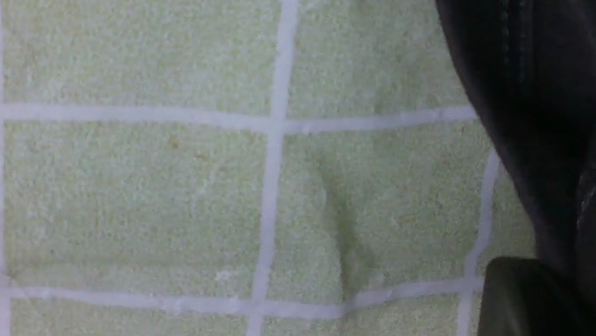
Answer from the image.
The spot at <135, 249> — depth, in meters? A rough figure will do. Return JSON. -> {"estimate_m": 0.15}
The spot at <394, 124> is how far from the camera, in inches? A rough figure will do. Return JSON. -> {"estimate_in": 6}
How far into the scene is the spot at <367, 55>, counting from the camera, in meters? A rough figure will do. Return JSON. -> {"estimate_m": 0.14}
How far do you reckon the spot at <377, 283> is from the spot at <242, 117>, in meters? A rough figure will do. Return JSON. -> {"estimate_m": 0.05}
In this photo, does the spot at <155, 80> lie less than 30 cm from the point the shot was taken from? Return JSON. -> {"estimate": true}
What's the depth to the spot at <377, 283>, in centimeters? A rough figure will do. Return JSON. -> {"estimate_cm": 16}
